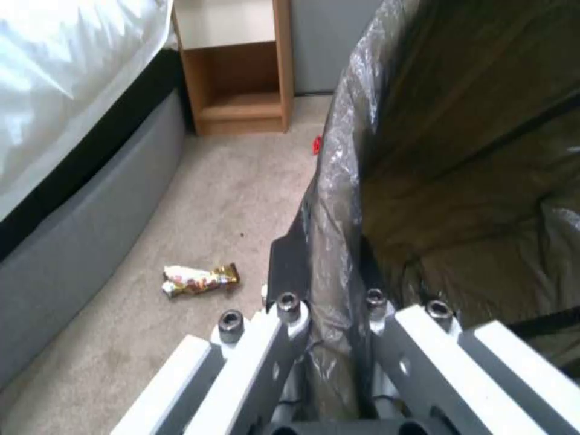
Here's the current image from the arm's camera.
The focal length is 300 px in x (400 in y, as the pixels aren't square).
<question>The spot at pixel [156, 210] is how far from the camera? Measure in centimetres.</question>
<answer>It's 98.7 cm away.</answer>
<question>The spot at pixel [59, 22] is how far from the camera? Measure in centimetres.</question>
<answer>It's 62.4 cm away.</answer>
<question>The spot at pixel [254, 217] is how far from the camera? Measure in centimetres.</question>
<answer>It's 93.4 cm away.</answer>
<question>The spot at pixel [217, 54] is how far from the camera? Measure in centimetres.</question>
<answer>It's 148.4 cm away.</answer>
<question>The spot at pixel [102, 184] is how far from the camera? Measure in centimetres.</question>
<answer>It's 76.6 cm away.</answer>
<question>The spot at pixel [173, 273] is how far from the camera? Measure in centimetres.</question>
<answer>It's 73.8 cm away.</answer>
